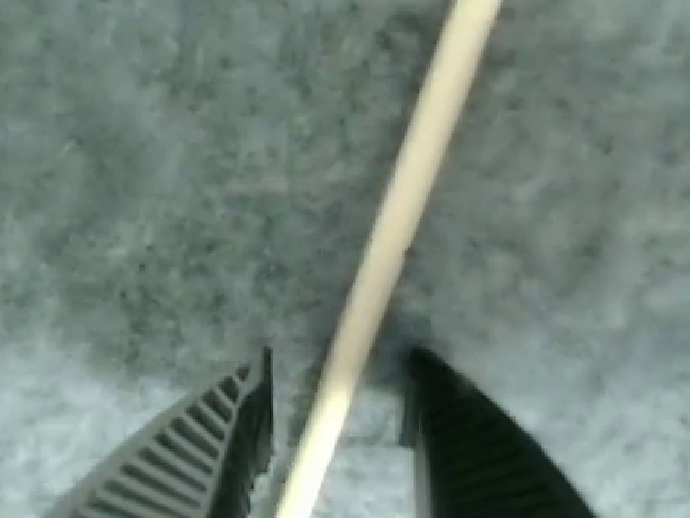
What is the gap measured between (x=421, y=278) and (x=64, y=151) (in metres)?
0.067

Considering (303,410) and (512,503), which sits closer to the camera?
(512,503)

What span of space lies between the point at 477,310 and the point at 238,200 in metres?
0.049

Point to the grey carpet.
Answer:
[89,172]

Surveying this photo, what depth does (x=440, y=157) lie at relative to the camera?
0.386ft

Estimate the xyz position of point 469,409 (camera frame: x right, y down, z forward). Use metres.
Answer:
(0.019, 0.023, 0.108)

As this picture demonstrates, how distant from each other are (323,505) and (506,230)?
6.9 centimetres

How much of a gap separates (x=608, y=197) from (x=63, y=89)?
9.4 cm

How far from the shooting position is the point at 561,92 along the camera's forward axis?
11.4 cm

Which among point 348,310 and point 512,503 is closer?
point 512,503

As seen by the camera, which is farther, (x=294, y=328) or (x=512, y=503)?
(x=294, y=328)

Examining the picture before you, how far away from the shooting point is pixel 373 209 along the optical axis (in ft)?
0.421

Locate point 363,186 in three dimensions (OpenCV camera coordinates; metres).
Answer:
(0.003, -0.013, 0.126)

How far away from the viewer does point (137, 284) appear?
130 mm

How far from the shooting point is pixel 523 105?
11.5 centimetres

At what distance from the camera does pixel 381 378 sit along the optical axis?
0.135m

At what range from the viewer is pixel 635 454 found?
143 millimetres

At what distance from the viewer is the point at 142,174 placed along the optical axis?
122 mm
